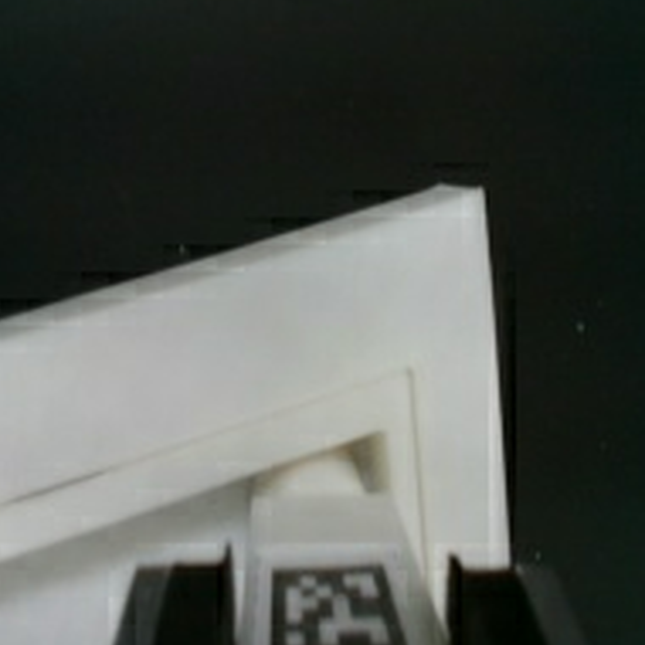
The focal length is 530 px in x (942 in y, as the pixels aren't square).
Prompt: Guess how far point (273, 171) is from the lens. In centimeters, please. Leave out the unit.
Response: 14.6

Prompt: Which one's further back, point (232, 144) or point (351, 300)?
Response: point (232, 144)

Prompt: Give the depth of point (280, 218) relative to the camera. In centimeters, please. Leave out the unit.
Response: 14.7

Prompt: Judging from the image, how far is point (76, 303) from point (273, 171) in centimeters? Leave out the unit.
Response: 5.4

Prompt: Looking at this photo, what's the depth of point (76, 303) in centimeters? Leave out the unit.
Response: 12.2

